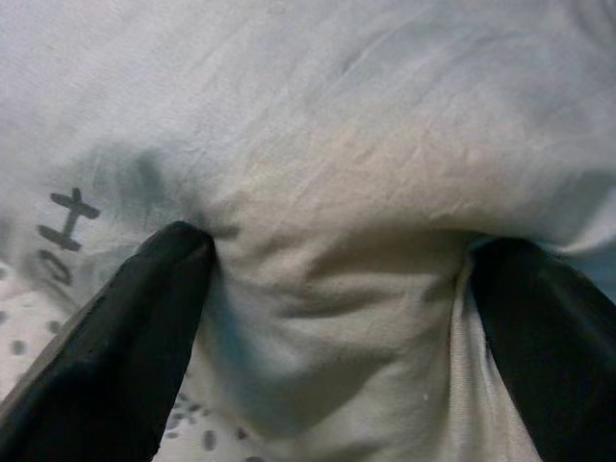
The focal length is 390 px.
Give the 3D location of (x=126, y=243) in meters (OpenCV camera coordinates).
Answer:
(-0.047, 0.004, 0.100)

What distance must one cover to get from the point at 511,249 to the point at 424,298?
0.020m

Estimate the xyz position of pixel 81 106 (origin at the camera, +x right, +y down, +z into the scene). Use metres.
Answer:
(-0.056, -0.030, 0.097)

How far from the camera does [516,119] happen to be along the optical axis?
0.251 feet

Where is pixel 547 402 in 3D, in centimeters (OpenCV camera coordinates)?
(4.4, 3.2, 7.3)

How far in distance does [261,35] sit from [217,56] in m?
0.011

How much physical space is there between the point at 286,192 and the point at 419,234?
27mm

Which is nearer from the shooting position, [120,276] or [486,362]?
[120,276]

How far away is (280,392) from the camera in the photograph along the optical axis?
97 mm

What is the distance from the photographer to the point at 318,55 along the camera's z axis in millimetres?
83

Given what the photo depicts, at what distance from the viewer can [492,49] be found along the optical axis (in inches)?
3.38

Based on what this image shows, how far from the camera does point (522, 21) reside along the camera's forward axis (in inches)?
3.61

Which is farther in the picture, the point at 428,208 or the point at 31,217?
the point at 31,217

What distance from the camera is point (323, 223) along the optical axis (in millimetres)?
74

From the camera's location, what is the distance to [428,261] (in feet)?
0.271

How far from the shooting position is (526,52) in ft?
0.288

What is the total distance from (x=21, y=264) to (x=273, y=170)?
0.303ft

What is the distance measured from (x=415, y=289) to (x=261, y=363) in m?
0.041

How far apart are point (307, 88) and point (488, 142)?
0.037 meters

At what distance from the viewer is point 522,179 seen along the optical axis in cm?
7.3

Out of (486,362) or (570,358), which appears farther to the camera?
(486,362)
